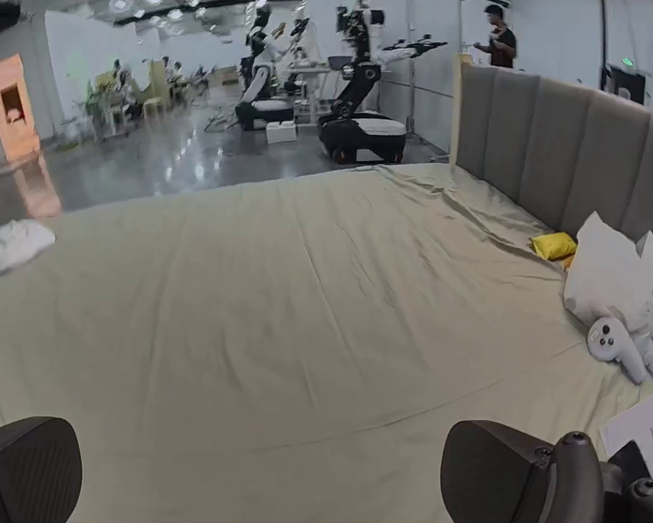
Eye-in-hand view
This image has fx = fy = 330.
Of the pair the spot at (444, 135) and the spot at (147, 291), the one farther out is the spot at (444, 135).
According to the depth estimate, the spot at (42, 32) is three hundred fifty-one centimetres from the camera.
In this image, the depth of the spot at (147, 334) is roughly forty-two centimetres.
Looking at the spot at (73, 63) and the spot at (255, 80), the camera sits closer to the spot at (255, 80).
